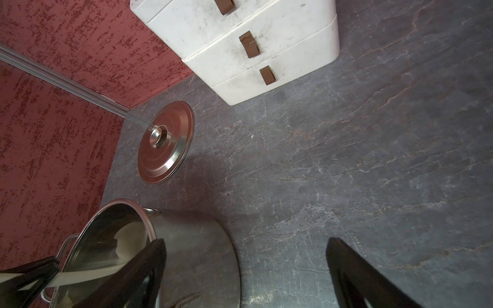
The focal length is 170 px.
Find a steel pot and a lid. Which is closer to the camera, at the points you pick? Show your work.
Steel pot: at (201, 275), depth ≈ 23.0 cm
Lid: at (167, 139), depth ≈ 52.9 cm
Compare the depths: 23.0 < 52.9
Closer: steel pot
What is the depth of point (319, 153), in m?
0.299
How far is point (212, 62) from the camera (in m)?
0.329
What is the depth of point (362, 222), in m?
0.240
